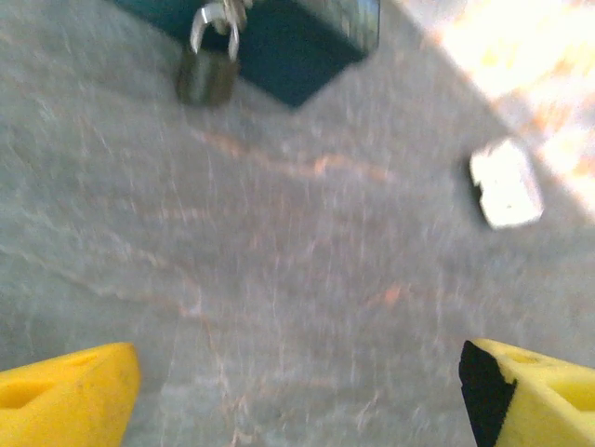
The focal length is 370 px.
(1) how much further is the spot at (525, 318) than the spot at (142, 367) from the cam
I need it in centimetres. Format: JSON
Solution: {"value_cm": 23.8}
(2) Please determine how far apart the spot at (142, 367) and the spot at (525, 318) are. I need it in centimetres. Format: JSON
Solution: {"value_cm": 40.9}
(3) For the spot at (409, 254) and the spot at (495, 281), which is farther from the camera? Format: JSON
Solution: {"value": "spot at (495, 281)"}
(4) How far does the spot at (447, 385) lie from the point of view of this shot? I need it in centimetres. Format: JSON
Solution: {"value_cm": 29.4}
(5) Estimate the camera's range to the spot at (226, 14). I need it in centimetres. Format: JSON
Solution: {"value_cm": 19.4}
